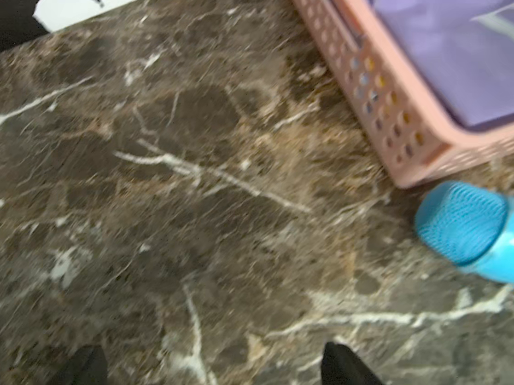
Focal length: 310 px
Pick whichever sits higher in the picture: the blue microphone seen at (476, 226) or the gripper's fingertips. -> The blue microphone seen at (476, 226)
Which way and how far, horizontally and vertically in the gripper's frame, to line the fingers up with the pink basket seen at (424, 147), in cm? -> Right 12.3 cm, then up 2.4 cm
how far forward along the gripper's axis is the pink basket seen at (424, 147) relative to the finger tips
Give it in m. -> 0.106 m
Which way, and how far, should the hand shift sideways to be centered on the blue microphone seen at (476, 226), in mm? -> Right 152 mm
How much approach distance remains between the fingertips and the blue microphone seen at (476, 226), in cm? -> 8.5 cm
